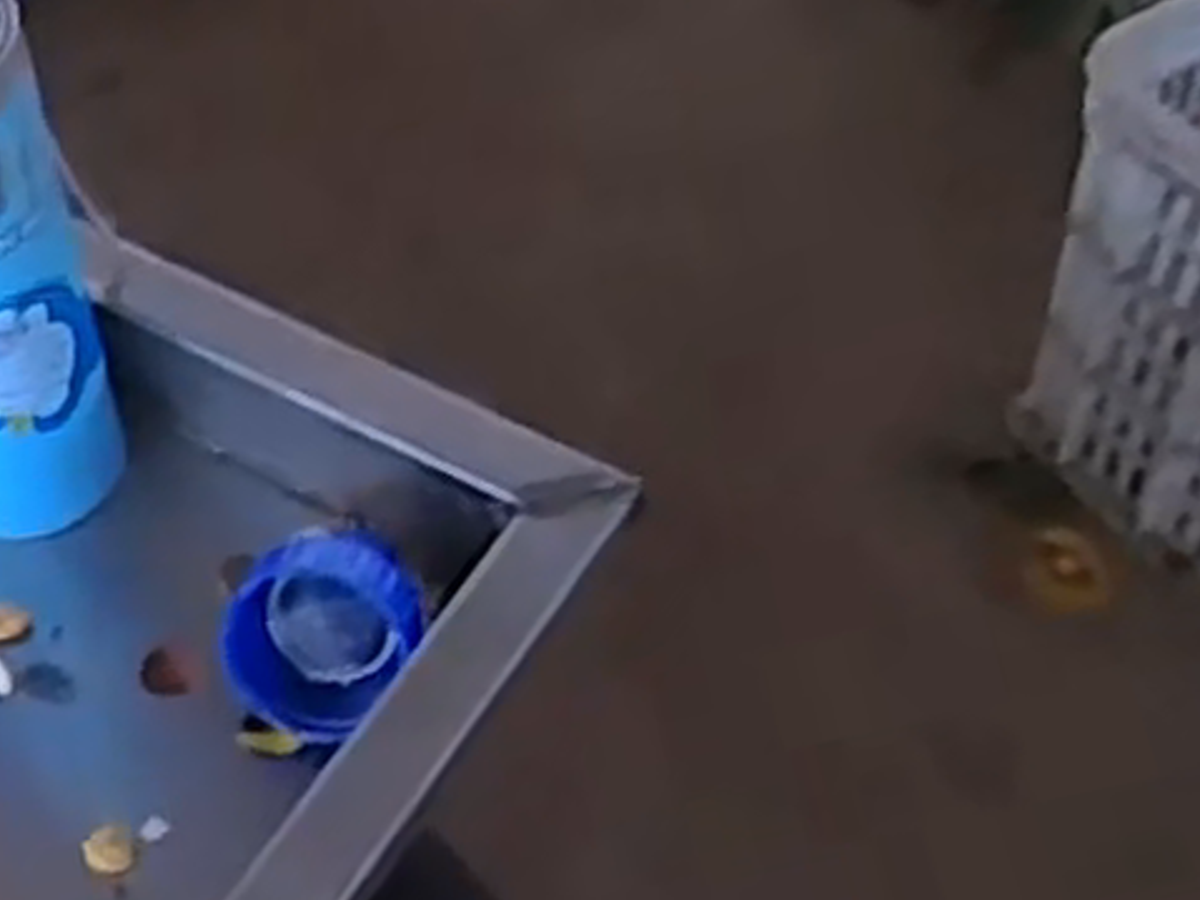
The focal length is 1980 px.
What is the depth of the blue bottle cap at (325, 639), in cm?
60.2
